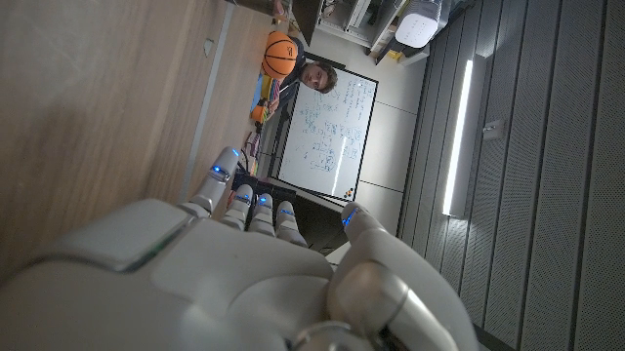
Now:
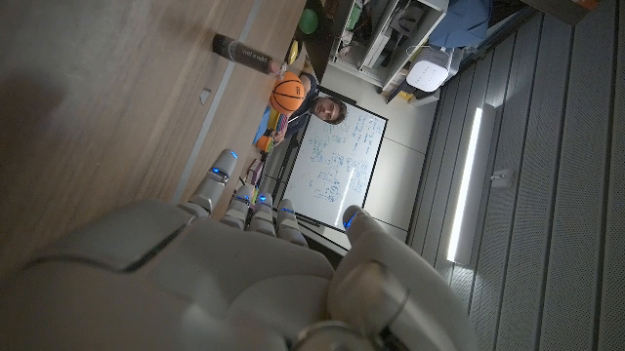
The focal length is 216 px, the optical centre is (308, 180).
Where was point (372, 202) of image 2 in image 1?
[368, 167]
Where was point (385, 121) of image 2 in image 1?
[375, 84]
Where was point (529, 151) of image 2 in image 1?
[520, 99]
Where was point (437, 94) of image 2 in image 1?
[426, 49]
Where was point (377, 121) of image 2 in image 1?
[367, 84]
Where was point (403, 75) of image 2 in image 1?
[391, 32]
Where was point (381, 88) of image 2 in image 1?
[369, 48]
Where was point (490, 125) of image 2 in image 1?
[481, 77]
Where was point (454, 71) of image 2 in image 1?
[444, 23]
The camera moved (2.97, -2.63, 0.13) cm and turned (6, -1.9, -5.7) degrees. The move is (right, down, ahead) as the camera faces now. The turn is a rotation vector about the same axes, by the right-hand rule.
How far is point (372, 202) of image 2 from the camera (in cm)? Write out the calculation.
Match in image 1: (368, 167)
Lens distortion: small
With the camera's turn undone = (368, 167) rotated by (-6, 1.9, 5.7) degrees = (376, 196)
Parallax in y = 196 - 202 = -6 px, too small to triangulate
Depth ≈ 219.9 cm
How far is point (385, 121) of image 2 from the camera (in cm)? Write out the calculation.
Match in image 1: (375, 84)
Lens distortion: small, but non-square pixels can throw off triangulation
Depth ≈ 211.3 cm
